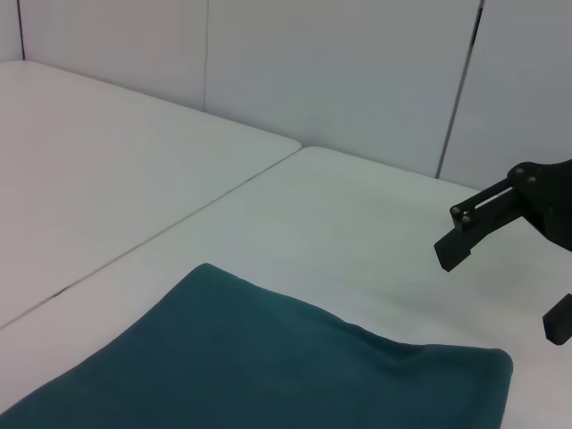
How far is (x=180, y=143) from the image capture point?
0.751 meters

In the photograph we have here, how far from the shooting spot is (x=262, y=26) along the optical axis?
2.595ft

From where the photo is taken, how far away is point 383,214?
0.628m

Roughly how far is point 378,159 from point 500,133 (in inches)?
6.44

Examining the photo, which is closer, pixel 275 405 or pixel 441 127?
pixel 275 405

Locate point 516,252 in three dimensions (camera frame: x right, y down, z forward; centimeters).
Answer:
(25.1, 3.7, 58.5)

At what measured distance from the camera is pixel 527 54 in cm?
65.0

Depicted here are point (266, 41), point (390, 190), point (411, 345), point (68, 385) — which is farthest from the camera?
point (266, 41)

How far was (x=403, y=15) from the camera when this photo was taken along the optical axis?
696mm

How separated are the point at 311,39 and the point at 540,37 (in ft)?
0.951

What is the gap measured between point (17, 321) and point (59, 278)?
5.8cm

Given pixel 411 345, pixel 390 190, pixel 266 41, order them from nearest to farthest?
pixel 411 345, pixel 390 190, pixel 266 41

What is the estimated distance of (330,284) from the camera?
0.487m

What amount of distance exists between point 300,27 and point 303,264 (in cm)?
40.2

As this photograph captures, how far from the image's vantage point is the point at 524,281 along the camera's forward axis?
1.757 ft

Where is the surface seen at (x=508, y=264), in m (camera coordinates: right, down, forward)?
(0.232, 0.048, 0.559)

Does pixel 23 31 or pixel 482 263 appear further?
pixel 23 31

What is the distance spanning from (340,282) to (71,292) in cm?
22.6

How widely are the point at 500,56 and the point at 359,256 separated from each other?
12.76 inches

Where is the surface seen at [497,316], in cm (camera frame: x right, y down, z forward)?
(18.8, 8.6, 47.5)

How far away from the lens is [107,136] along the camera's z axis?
0.740 metres

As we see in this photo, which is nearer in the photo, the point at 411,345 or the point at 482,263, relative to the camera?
the point at 411,345

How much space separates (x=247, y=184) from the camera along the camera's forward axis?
65.8cm
